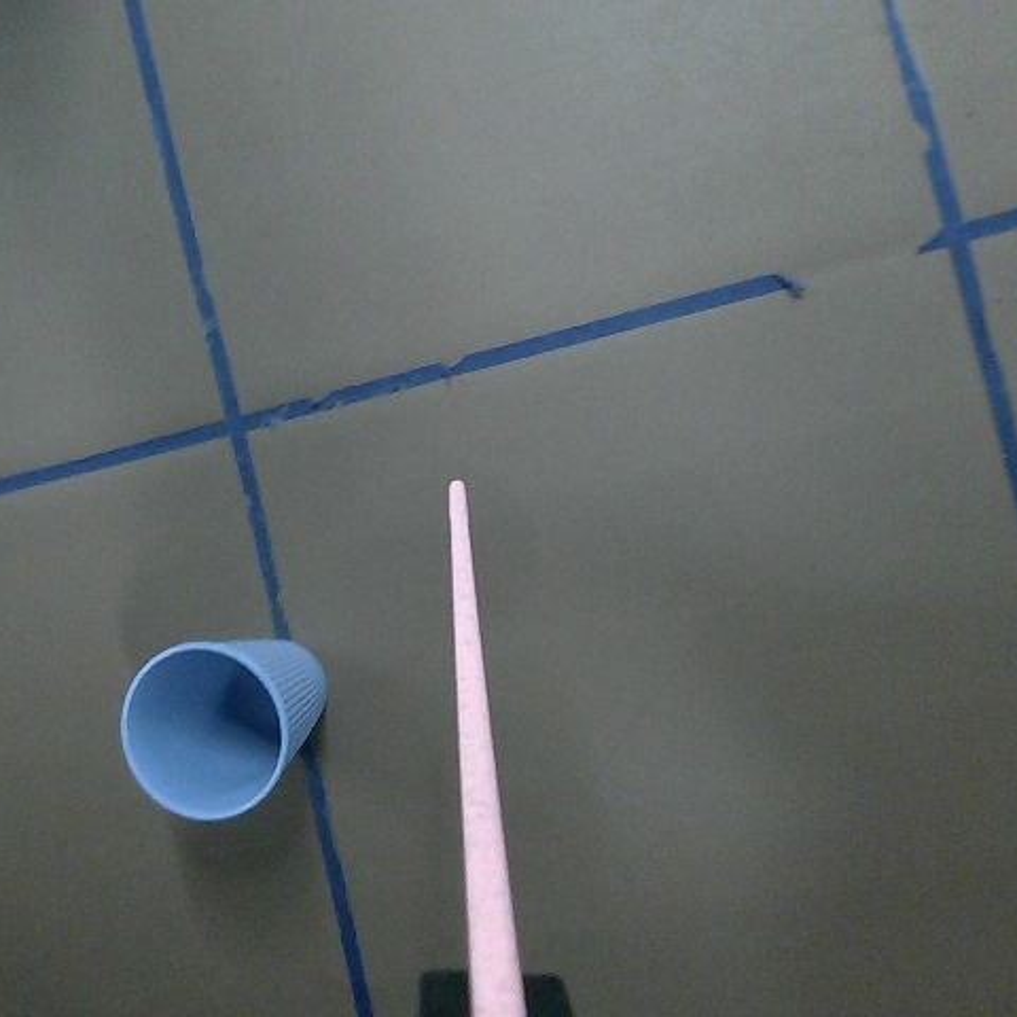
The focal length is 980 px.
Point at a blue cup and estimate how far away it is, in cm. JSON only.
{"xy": [217, 719], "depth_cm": 55.1}
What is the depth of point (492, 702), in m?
0.54
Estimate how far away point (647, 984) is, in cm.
52.4
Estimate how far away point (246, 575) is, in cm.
57.0
